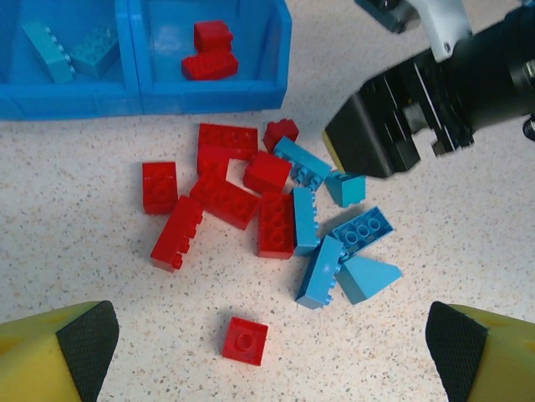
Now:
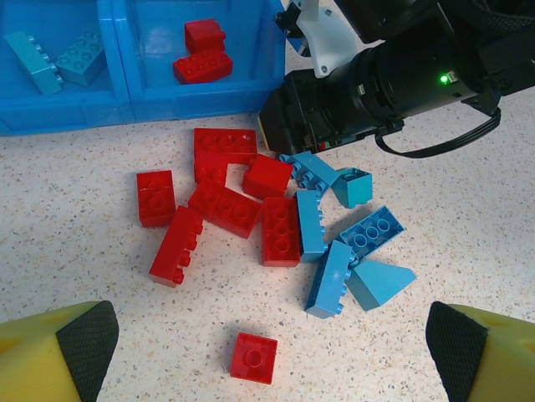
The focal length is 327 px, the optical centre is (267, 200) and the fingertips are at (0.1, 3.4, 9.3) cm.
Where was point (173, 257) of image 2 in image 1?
[173, 244]
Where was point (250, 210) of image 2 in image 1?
[248, 203]
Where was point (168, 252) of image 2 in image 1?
[168, 239]
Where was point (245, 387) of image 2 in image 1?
[235, 369]
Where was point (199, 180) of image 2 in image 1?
[201, 172]
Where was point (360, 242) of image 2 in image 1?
[351, 239]
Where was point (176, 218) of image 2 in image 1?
[178, 207]
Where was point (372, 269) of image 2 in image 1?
[361, 265]
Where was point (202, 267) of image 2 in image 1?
[200, 255]
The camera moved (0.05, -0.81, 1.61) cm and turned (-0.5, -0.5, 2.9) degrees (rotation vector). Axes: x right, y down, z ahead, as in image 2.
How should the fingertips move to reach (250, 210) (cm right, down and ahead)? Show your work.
Match in image 1: (248, 203)
Lens distortion: small
Corrected for the turn = (248, 203) rotated by (0.5, 0.5, -2.9) degrees = (251, 201)
Disparity in y = 201 - 210 = -9 px, too small to triangulate
Depth by eye ≈ 30.6 cm
Right of the camera = (x - centre x) · depth / focal length = (250 - 267) · 30.6 / 327 = -1.6 cm
Down from the camera = (y - centre y) · depth / focal length = (210 - 200) · 30.6 / 327 = 0.9 cm
Offset = (right, down, depth) - fingertips = (-1.6, 0.9, 30.6) - (0.1, 3.4, 9.3) = (-1.7, -2.5, 21.3) cm
Between the fingers? no
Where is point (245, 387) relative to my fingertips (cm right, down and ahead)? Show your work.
Match in image 1: (235, 369)
Lens distortion: small
Corrected for the turn = (235, 369) rotated by (0.5, 0.5, -2.9) degrees = (246, 367)
Disparity in y = 367 - 387 = -20 px
Pixels from centre = 367 - 200 = 167 px
Depth = (focal length · move down - pixels from centre · move ahead) / disparity = (327 · (-0.81) - 167 · 1.61) / (-20) = (-264.87 - 268.87) / (-20) = -533.74 / (-20) = 26.7 cm
Right of the camera = (x - centre x) · depth / focal length = (245 - 267) · 26.7 / 327 = -1.8 cm
Down from the camera = (y - centre y) · depth / focal length = (387 - 200) · 26.7 / 327 = 15.3 cm
Offset = (right, down, depth) - fingertips = (-1.8, 15.3, 26.7) - (0.1, 3.4, 9.3) = (-1.9, 11.9, 17.4) cm
Between the fingers? no
